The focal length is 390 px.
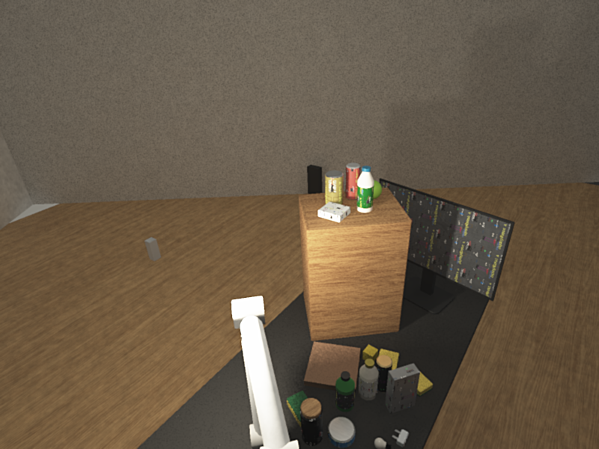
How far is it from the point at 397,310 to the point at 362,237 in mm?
386

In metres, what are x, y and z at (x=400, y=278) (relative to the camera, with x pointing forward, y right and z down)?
(1.449, 0.379, 0.203)

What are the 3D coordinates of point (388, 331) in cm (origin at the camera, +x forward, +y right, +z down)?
(158.0, 36.4, 43.5)

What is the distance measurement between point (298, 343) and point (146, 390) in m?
1.331

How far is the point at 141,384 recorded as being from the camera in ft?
7.845

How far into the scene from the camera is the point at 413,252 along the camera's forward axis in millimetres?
1717

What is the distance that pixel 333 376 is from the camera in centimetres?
138.3

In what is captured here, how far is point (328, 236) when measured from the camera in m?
1.322

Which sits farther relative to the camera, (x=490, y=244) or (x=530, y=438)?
(x=530, y=438)

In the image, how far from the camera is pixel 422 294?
5.776 ft

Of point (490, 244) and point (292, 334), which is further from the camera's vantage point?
point (292, 334)

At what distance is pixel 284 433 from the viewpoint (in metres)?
0.835

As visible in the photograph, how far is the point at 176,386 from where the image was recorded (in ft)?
7.763

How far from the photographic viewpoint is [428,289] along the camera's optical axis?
1747 mm

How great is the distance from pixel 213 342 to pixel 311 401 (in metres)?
1.647

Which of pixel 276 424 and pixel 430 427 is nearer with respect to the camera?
pixel 276 424

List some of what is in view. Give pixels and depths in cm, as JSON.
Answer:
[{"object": "box", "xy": [331, 364], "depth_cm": 142.6}, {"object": "can", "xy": [352, 180], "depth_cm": 144.2}, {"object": "jar", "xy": [311, 421], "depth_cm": 112.9}]

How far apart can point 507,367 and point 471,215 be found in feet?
4.777
